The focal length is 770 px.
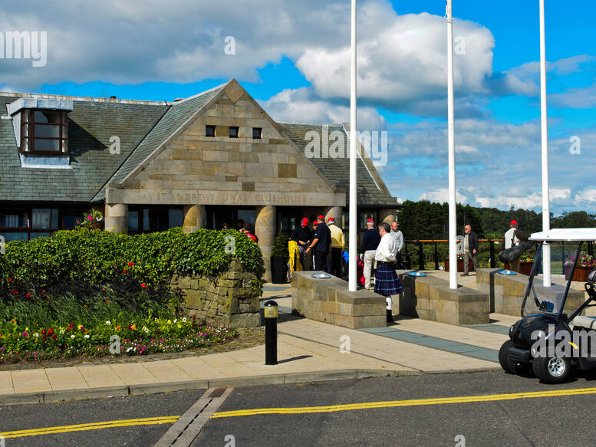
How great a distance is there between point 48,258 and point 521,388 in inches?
343

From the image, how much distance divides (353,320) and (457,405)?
22.5 feet

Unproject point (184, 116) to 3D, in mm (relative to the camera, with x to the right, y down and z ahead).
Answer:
(-4098, -3872, 27860)

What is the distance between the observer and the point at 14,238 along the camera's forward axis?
26176 millimetres

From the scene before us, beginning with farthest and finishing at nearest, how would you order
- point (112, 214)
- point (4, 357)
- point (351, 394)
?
point (112, 214)
point (4, 357)
point (351, 394)

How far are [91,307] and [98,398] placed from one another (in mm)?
4616

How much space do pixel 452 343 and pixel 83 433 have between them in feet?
24.5

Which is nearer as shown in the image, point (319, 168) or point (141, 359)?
point (141, 359)

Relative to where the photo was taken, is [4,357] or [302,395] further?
[4,357]

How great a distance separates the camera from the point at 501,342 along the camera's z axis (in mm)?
13585

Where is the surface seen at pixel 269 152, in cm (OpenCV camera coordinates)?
(-98, -250, 2674)

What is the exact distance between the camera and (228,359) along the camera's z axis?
39.6 feet

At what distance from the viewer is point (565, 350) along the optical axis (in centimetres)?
998

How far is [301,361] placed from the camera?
11.8m

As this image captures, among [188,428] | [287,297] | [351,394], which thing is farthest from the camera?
[287,297]

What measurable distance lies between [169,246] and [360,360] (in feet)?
17.2

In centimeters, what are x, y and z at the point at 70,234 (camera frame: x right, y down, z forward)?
(-451, 20, 1561)

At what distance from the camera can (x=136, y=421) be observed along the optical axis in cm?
849

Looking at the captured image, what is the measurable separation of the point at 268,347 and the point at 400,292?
6.35m

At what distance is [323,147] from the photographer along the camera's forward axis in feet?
108

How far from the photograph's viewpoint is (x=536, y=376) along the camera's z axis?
10.1 m

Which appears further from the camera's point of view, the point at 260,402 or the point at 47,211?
the point at 47,211

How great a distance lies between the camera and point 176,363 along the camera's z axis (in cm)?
1179
